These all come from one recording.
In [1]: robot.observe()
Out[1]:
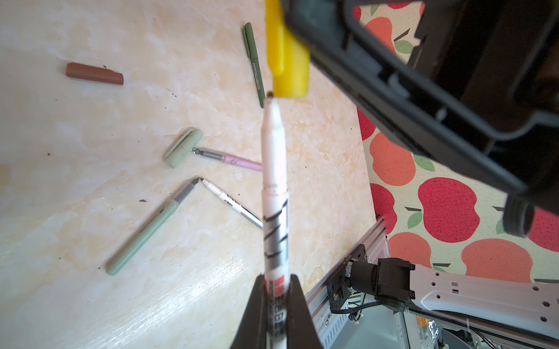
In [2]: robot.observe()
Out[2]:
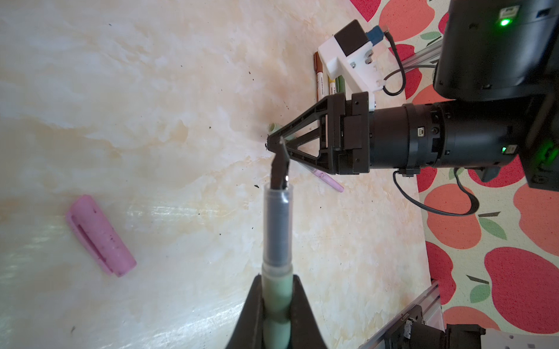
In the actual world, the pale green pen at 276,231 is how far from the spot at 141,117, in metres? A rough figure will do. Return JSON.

{"value_m": 0.17}

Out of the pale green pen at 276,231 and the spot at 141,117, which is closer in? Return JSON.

{"value": "pale green pen at 276,231"}

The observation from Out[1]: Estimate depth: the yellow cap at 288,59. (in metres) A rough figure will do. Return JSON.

{"value_m": 0.05}

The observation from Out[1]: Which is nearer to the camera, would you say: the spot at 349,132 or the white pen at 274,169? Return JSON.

{"value": "white pen at 274,169"}

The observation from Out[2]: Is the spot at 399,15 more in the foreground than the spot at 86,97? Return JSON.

{"value": false}

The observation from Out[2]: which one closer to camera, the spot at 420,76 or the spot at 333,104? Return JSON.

{"value": "spot at 333,104"}

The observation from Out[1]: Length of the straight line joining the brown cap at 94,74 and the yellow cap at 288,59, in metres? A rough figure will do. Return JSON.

{"value_m": 0.23}

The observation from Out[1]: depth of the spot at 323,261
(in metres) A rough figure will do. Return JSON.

{"value_m": 0.44}

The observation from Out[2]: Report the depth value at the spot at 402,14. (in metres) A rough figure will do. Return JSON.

{"value_m": 0.60}

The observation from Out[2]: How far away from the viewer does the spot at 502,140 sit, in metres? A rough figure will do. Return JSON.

{"value_m": 0.15}

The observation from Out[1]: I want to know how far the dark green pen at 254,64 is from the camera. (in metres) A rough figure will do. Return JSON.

{"value_m": 0.34}

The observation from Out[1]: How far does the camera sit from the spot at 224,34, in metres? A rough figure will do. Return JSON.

{"value_m": 0.31}

